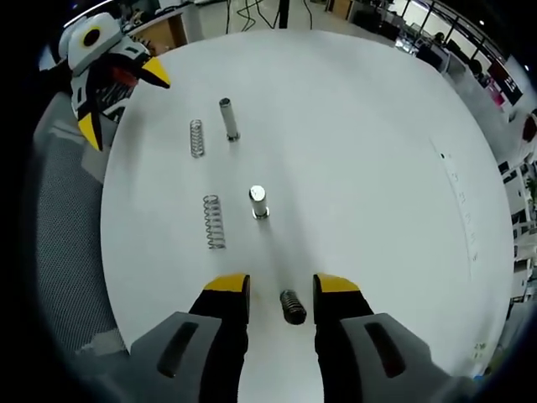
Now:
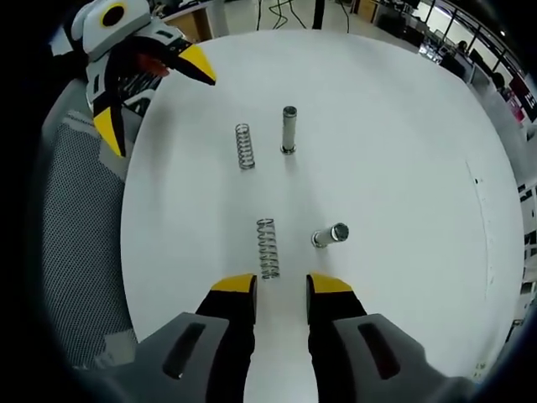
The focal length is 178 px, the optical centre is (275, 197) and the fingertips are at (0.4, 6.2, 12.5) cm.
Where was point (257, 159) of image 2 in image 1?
[209, 149]
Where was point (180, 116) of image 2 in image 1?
[151, 118]
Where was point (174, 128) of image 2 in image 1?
[145, 129]
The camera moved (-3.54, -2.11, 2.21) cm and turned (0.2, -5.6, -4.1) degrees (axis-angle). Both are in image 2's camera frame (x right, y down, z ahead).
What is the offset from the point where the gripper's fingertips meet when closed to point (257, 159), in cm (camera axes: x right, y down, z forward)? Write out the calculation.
In image 1: (209, 149)
Lens distortion: too large to triangulate
Depth: about 18.1 cm
Right of the camera: about -1.9 cm
Down from the camera: about -4.0 cm
From the fingertips = (right, down, depth) - fingertips = (-1.9, -4.0, 18.1) - (0.4, 6.2, 12.5) = (-2.3, -10.2, 5.6) cm
Would the fingertips close on that exact spot? no
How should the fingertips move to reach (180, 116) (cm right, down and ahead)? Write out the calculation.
In image 1: (151, 118)
Lens distortion: too large to triangulate
Depth: about 21.0 cm
Right of the camera: about -13.6 cm
Down from the camera: about -11.7 cm
From the fingertips = (right, down, depth) - fingertips = (-13.6, -11.7, 21.0) - (0.4, 6.2, 12.5) = (-14.0, -17.9, 8.5) cm
Would the fingertips close on that exact spot? no
